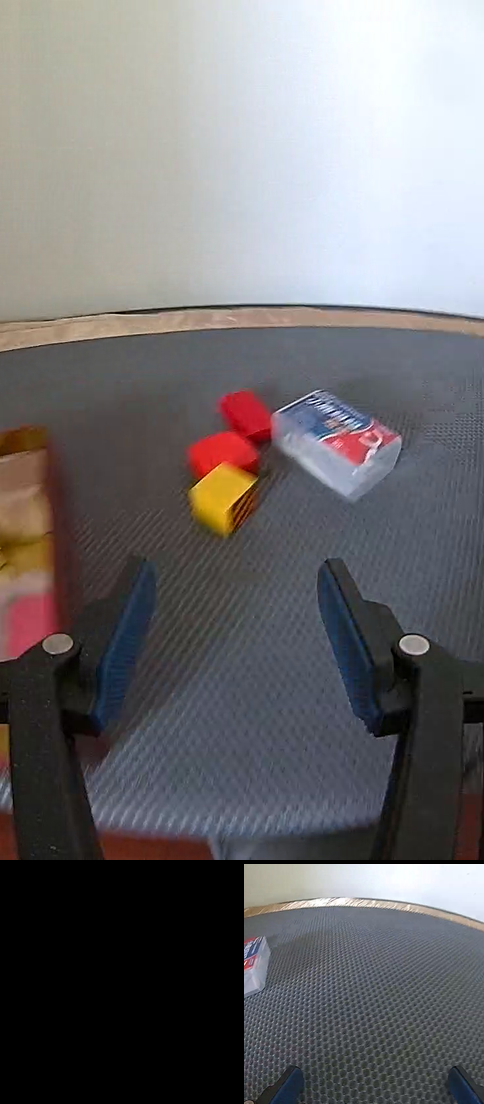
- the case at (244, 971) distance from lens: 173mm
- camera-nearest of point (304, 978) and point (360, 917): point (304, 978)
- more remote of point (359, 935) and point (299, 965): point (359, 935)
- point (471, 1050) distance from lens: 122mm
